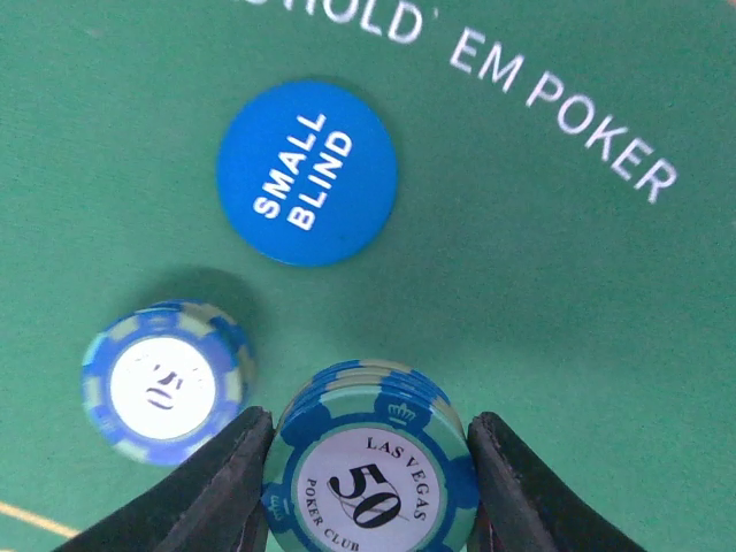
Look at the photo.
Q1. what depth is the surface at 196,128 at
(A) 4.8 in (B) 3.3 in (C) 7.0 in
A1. A

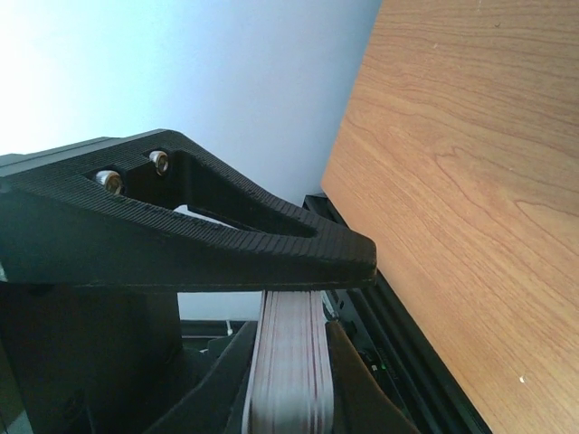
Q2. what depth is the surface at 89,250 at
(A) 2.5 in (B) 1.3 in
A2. A

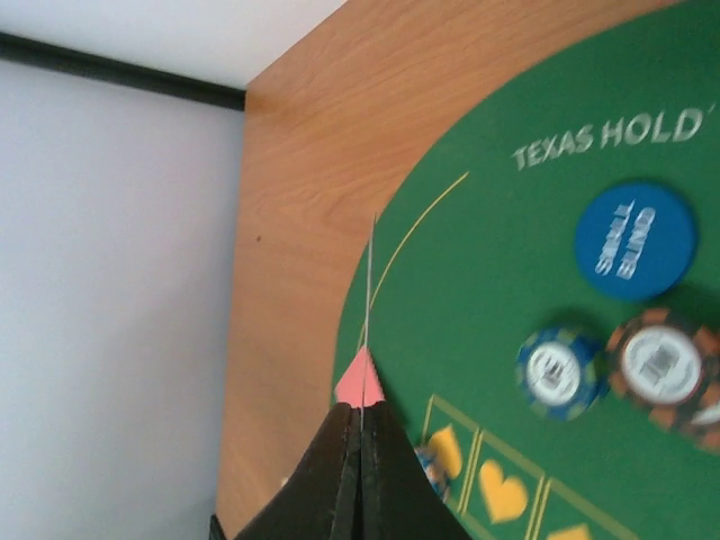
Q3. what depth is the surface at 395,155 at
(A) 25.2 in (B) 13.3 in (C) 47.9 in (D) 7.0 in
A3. B

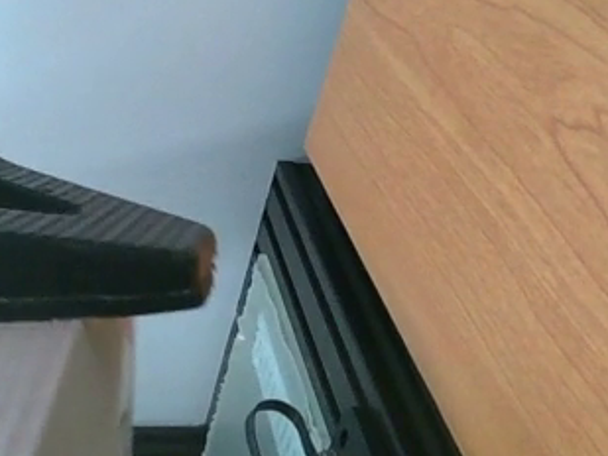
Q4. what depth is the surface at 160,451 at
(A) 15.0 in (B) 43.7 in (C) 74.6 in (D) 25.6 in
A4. D

